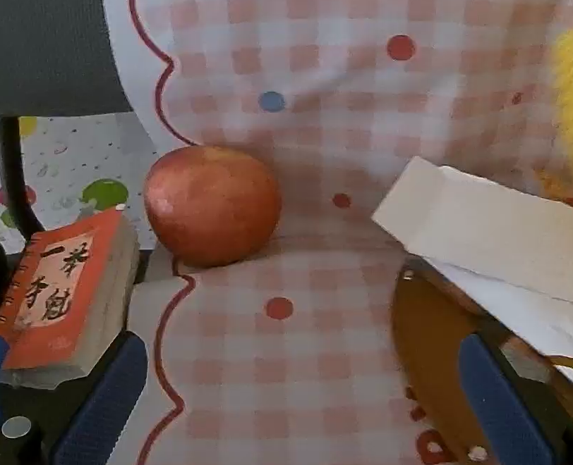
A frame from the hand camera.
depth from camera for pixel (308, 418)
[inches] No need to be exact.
Approximately 7 in.
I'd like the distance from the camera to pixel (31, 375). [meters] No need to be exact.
Somewhere near 0.18 m.
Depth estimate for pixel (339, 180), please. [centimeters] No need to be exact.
I'd estimate 28 cm.
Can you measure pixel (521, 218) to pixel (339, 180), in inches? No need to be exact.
Just about 5 in.
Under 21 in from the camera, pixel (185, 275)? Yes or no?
yes
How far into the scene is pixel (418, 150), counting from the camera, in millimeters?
Looks like 254 mm.
